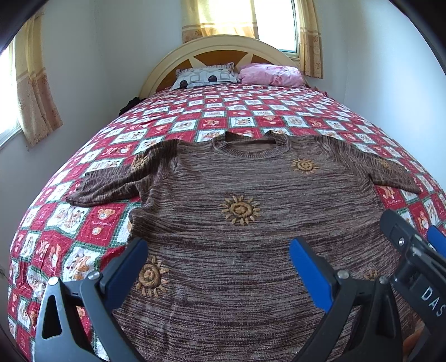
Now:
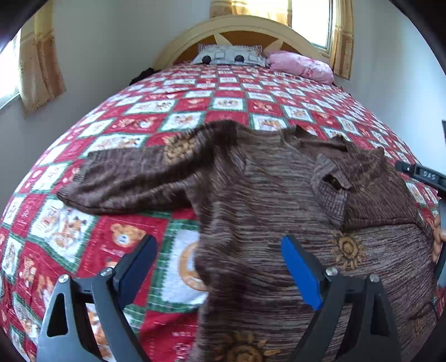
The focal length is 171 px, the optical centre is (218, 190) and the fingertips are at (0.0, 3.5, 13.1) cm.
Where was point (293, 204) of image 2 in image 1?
[201, 185]
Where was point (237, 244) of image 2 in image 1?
[156, 209]
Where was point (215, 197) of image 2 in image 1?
[151, 187]
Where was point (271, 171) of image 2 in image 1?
[194, 168]
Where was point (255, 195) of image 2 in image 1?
[177, 183]
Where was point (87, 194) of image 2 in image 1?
[85, 196]
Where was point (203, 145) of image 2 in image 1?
[151, 159]
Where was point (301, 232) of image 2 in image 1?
[198, 200]
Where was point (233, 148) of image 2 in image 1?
[173, 158]
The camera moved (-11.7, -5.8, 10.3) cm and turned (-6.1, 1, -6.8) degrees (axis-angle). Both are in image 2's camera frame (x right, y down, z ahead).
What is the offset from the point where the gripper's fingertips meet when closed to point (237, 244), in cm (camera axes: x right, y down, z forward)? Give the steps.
Match in image 1: (156, 209)
Lens distortion: small
Without the rotation = (156, 209) rotated by (6.1, -1, 6.8) degrees = (152, 183)
Shift in x = 152 − 237 = -85 px
Pixels from centre = 152 − 218 = -66 px
Depth = (focal length × move right − pixels from centre × move ahead) ÷ shift = (171 × (-11.7) − (-66) × 10.3) ÷ (-85) = (-2000.7 − (-679.8)) ÷ (-85) = -1320.9 ÷ (-85) = 15.5 cm
Right of the camera ≈ 1.9 cm
Down from the camera ≈ 5.2 cm
Offset = (right, down, depth) − fingertips = (1.9, 5.2, 15.5) − (0.0, 3.5, 13.1) = (1.9, 1.7, 2.4) cm
Between the fingers? no
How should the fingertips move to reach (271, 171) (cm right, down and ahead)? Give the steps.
Match in image 1: (194, 168)
Lens distortion: small
Without the rotation = (194, 168) rotated by (6.1, -1, 6.8) degrees = (194, 146)
Shift in x = 194 − 271 = -77 px
Pixels from centre = 194 − 218 = -24 px
Depth = (focal length × move right − pixels from centre × move ahead) ÷ shift = (171 × (-11.7) − (-24) × 10.3) ÷ (-77) = (-2000.7 − (-247.2)) ÷ (-77) = -1753.5 ÷ (-77) = 22.8 cm
Right of the camera ≈ 7.4 cm
Down from the camera ≈ -2.5 cm
Offset = (right, down, depth) − fingertips = (7.4, -2.5, 22.8) − (0.0, 3.5, 13.1) = (7.4, -6.0, 9.7) cm
Between the fingers? no
